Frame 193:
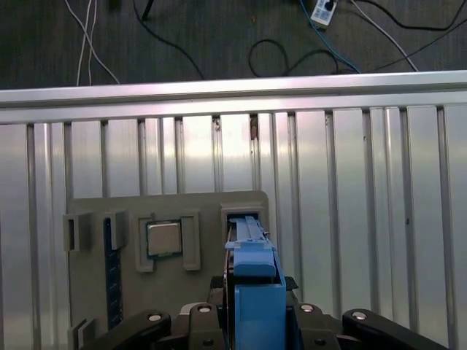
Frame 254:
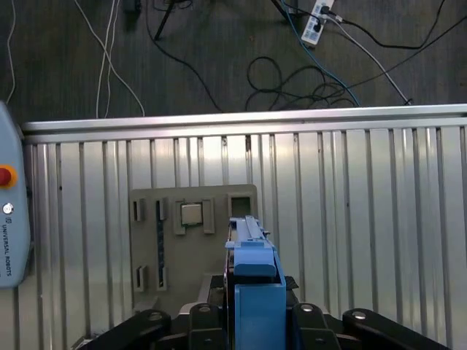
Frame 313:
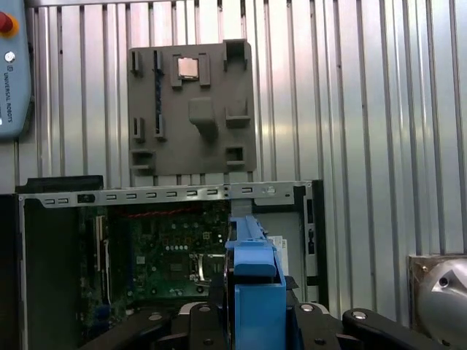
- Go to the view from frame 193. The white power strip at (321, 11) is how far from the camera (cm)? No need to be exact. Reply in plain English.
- Along the camera's viewing axis, the white power strip at (321, 11) is 114 cm out.
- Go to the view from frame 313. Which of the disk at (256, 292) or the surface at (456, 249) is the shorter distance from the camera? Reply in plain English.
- Between the surface at (456, 249) and the disk at (256, 292), the nearer to the camera turns out to be the disk at (256, 292).
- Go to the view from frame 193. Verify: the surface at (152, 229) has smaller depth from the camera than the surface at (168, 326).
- no
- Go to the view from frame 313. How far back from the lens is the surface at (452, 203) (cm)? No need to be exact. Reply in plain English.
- From the lens, the surface at (452, 203) is about 49 cm away.
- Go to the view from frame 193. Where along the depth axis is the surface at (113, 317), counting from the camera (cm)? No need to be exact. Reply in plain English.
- The distance between the lens and the surface at (113, 317) is 28 cm.
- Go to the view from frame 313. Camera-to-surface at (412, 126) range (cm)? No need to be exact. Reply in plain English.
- The camera is separated from the surface at (412, 126) by 49 cm.
